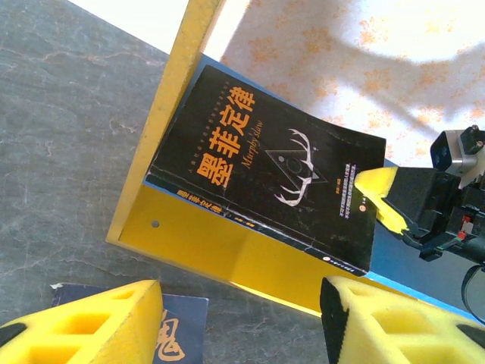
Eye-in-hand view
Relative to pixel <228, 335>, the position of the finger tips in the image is higher.
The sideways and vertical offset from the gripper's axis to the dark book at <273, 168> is 2.8 cm right and 3.4 cm down.
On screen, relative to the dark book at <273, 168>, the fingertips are lower.
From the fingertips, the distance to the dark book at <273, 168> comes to 18.6 cm.
